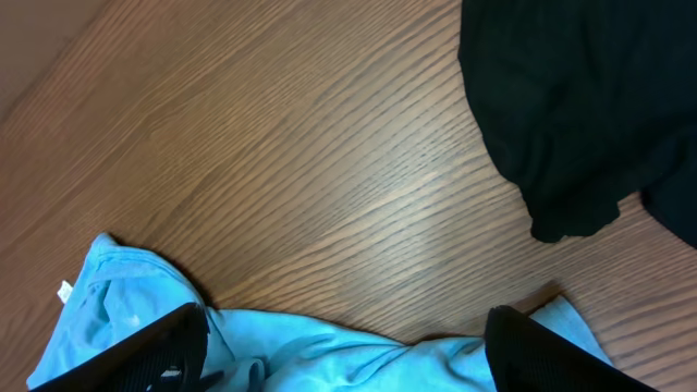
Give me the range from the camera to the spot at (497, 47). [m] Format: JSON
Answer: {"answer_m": 0.274}
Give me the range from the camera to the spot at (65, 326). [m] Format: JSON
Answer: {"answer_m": 0.433}
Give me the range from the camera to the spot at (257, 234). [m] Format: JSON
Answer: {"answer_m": 0.362}
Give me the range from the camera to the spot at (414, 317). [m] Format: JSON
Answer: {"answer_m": 0.311}
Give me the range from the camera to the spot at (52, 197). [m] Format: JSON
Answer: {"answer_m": 0.461}
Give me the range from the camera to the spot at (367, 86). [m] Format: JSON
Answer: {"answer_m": 0.322}
